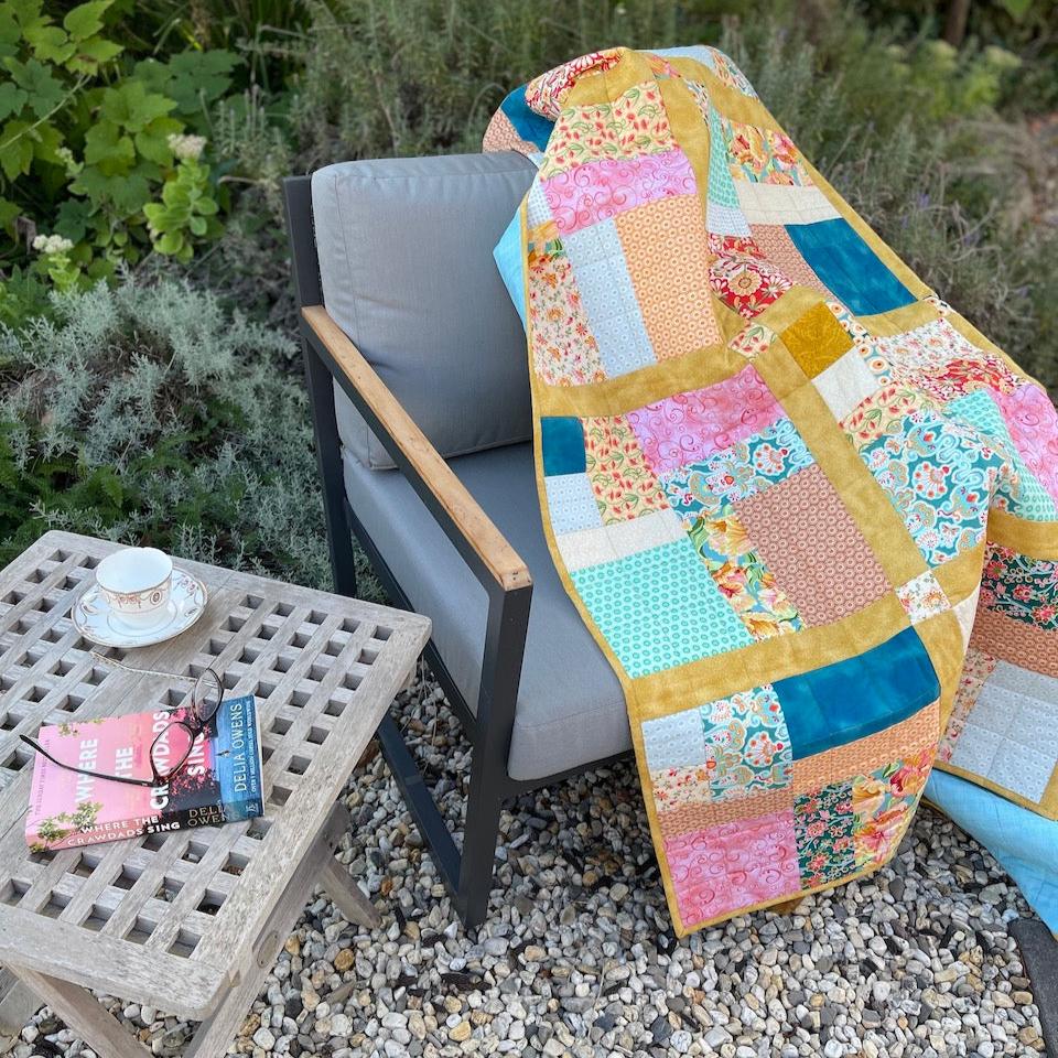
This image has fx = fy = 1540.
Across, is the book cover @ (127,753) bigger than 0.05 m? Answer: yes
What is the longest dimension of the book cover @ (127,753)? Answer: Best guess, 0.22 m.
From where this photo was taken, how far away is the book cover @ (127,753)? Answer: I'd estimate 1.47 m.
